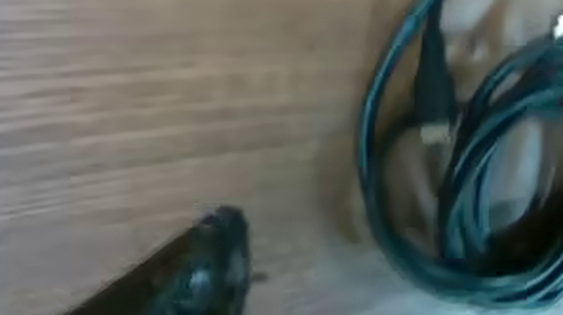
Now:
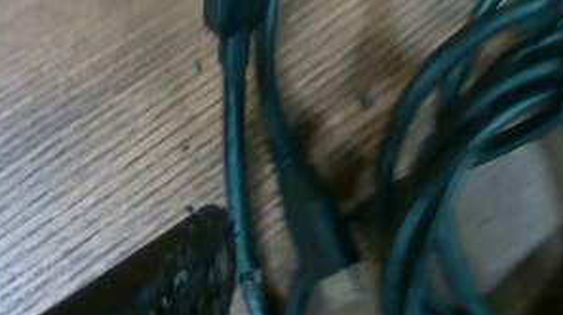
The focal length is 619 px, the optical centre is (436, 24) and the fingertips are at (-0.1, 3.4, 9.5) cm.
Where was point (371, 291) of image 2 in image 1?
[452, 147]
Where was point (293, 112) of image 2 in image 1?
[441, 26]
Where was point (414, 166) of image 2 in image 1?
[501, 97]
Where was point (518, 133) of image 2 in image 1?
[561, 104]
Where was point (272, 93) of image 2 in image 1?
[439, 6]
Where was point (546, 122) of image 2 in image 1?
out of view
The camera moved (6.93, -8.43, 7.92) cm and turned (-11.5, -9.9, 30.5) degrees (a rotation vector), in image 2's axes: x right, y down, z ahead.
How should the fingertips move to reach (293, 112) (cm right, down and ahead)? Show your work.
In image 1: (441, 26)
Lens distortion: small
With the camera's turn undone = (441, 26) rotated by (11.5, 9.9, -30.5) degrees = (513, -127)
Parallax in y = -127 − 112 = -239 px
Pixels from centre = -127 − 24 = -151 px
Depth = (focal length × move down − pixels from centre × move ahead) / parallax = (619 × (-8.43) − (-151) × 7.92) / (-239) = (-5218.17 − (-1195.92)) / (-239) = -4022.25 / (-239) = 16.8 cm
Right of the camera = (x − centre x) × depth / focal length = (293 − 436) × 16.8 / 619 = -3.9 cm
Down from the camera = (y − centre y) × depth / focal length = (112 − 24) × 16.8 / 619 = 2.4 cm
Offset = (right, down, depth) − fingertips = (-3.9, 2.4, 16.8) − (-0.1, 3.4, 9.5) = (-3.8, -1.0, 7.3) cm
Would the fingertips close on that exact spot? no
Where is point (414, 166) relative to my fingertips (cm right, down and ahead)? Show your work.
In image 1: (501, 97)
Lens distortion: small
With the camera's turn undone = (501, 97) rotated by (11.5, 9.9, -30.5) degrees = (604, -95)
Parallax in y = -95 − 166 = -261 px
Pixels from centre = -95 − 24 = -119 px
Depth = (focal length × move down − pixels from centre × move ahead) / parallax = (619 × (-8.43) − (-119) × 7.92) / (-261) = (-5218.17 − (-942.48)) / (-261) = -4275.69 / (-261) = 16.4 cm
Right of the camera = (x − centre x) × depth / focal length = (414 − 436) × 16.4 / 619 = -0.6 cm
Down from the camera = (y − centre y) × depth / focal length = (166 − 24) × 16.4 / 619 = 3.8 cm
Offset = (right, down, depth) − fingertips = (-0.6, 3.8, 16.4) − (-0.1, 3.4, 9.5) = (-0.5, 0.4, 6.9) cm
Would the fingertips close on that exact spot? no
